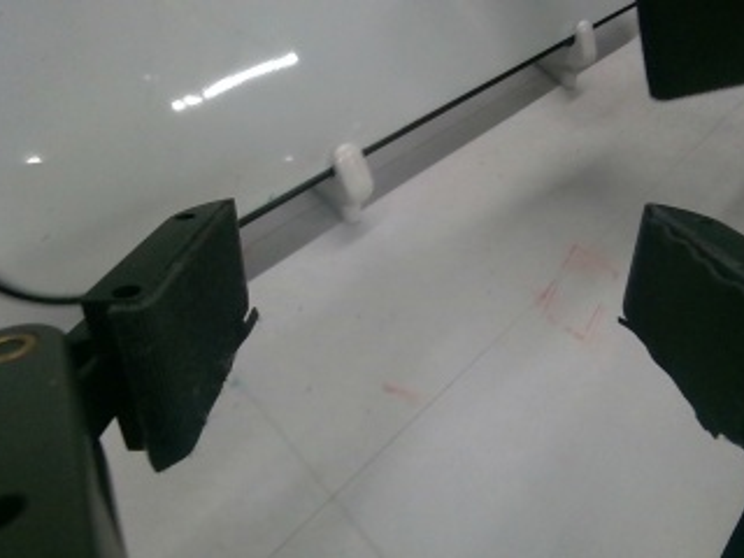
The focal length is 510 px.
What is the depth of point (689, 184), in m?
0.279
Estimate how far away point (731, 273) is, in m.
0.077
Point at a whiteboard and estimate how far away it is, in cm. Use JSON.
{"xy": [110, 112], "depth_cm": 14.0}
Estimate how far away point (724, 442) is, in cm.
20.2
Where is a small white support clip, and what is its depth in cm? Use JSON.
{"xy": [347, 191], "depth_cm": 19.3}
